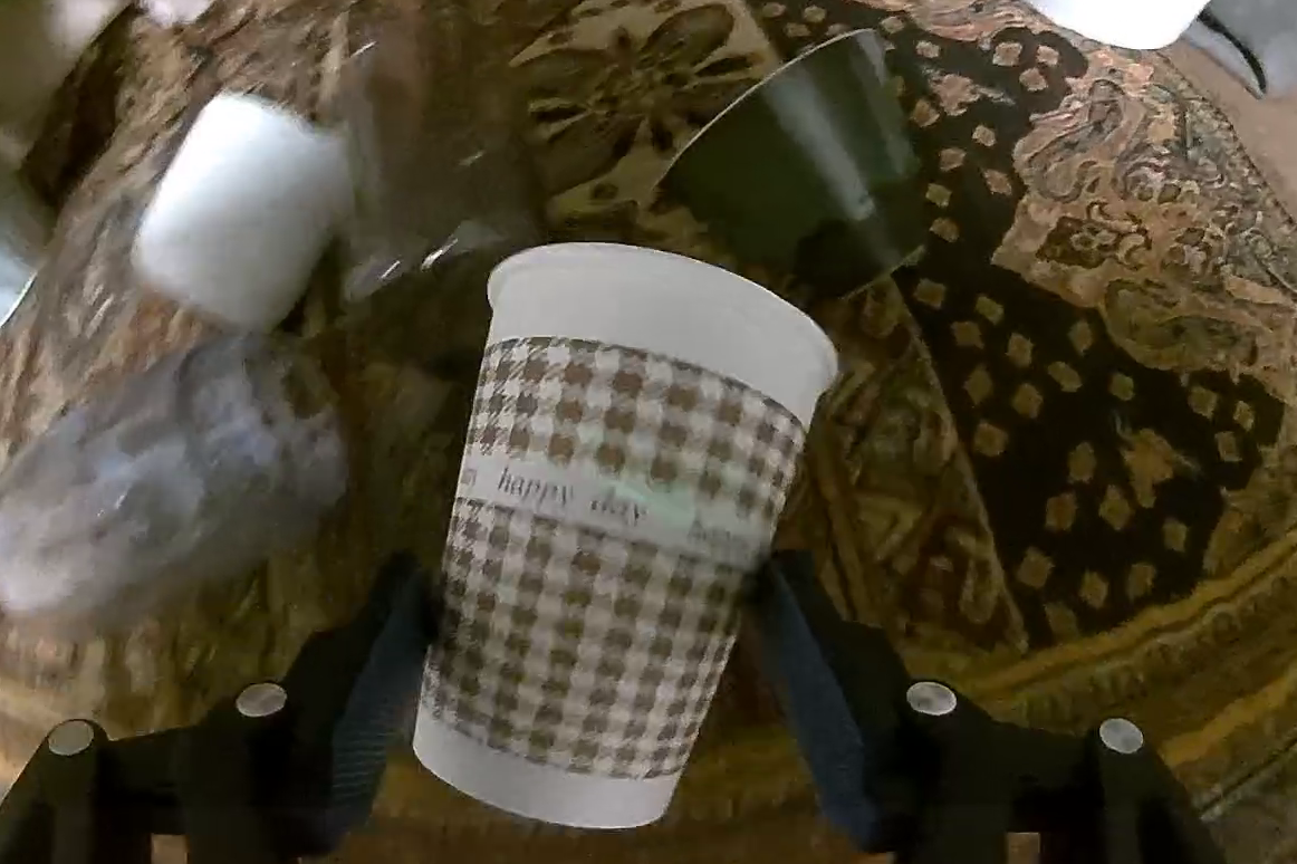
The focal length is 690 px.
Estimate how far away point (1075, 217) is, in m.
0.176
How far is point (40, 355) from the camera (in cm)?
28.2
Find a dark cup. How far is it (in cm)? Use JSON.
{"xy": [803, 176], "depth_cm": 15.0}
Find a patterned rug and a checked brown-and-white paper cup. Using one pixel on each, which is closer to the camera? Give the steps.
Patterned rug: at (1106, 469), depth ≈ 14.8 cm
Checked brown-and-white paper cup: at (647, 389), depth ≈ 10.2 cm
Depths: 10.2 < 14.8
Closer to the camera: checked brown-and-white paper cup
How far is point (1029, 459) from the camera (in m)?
0.156
